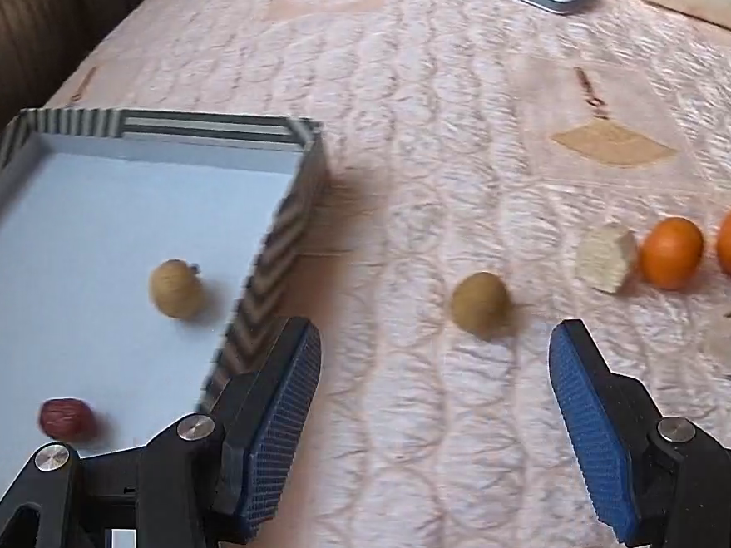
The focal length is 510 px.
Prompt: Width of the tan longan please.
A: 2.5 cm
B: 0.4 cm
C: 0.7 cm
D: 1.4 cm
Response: A: 2.5 cm

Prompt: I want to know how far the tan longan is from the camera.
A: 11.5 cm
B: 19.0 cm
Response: B: 19.0 cm

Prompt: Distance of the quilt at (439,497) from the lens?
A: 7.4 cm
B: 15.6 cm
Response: B: 15.6 cm

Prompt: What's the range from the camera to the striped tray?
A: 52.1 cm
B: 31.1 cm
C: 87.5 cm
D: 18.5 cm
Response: D: 18.5 cm

